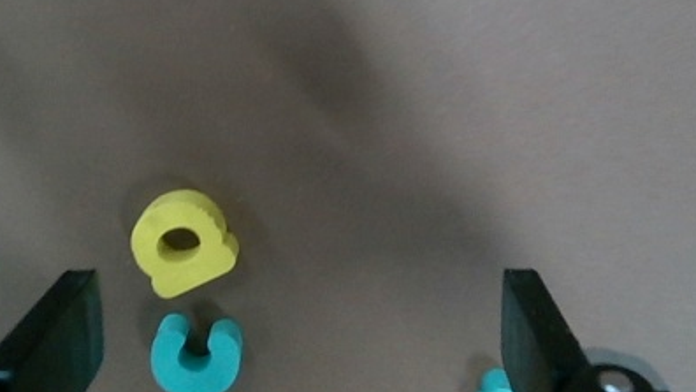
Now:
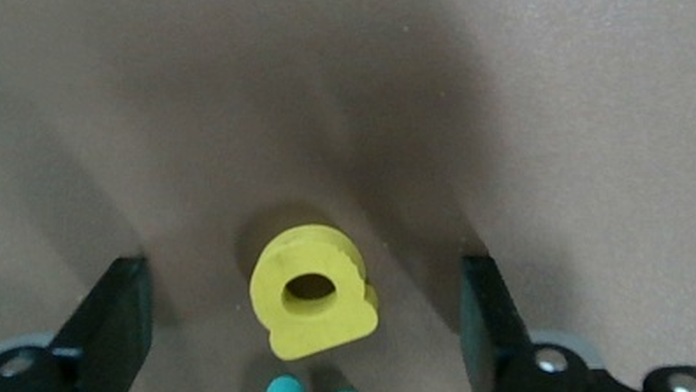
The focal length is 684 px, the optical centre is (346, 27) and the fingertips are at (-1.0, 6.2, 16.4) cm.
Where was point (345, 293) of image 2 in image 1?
[207, 240]
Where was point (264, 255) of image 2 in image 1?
[141, 217]
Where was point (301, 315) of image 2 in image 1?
[174, 262]
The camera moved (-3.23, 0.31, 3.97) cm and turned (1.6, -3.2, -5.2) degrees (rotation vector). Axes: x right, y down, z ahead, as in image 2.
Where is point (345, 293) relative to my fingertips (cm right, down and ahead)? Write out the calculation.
In image 1: (207, 240)
Lens distortion: small
Without the rotation = (207, 240) rotated by (-1.6, 3.2, 5.2) degrees = (226, 247)
Disparity in x = 226 - 345 = -119 px
Pixels from centre = 226 - 346 = -120 px
Depth = (focal length · move right - pixels from centre · move ahead) / disparity = (684 · (-3.23) - (-120) · 3.97) / (-119) = (-2209.32 - (-476.4)) / (-119) = -1732.92 / (-119) = 14.6 cm
Right of the camera = (x - centre x) · depth / focal length = (345 - 346) · 14.6 / 684 = 0.0 cm
Down from the camera = (y - centre y) · depth / focal length = (293 - 27) · 14.6 / 684 = 5.7 cm
From the fingertips = (right, down, depth) - fingertips = (0.0, 5.7, 14.6) - (-1.0, 6.2, 16.4) = (1.0, -0.5, -1.8) cm
Between the fingers? yes
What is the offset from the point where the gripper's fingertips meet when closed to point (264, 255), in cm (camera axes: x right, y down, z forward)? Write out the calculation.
In image 1: (141, 217)
Lens distortion: small
Without the rotation = (141, 217) rotated by (-1.6, 3.2, 5.2) degrees = (164, 217)
Disparity in x = 164 - 264 = -100 px
Pixels from centre = 164 - 346 = -182 px
Depth = (focal length · move right - pixels from centre · move ahead) / disparity = (684 · (-3.23) - (-182) · 3.97) / (-100) = (-2209.32 - (-722.54)) / (-100) = -1486.78 / (-100) = 14.9 cm
Right of the camera = (x - centre x) · depth / focal length = (264 - 346) · 14.9 / 684 = -1.8 cm
Down from the camera = (y - centre y) · depth / focal length = (255 - 27) · 14.9 / 684 = 5.0 cm
From the fingertips = (right, down, depth) - fingertips = (-1.8, 5.0, 14.9) - (-1.0, 6.2, 16.4) = (-0.8, -1.2, -1.5) cm
Between the fingers? maybe
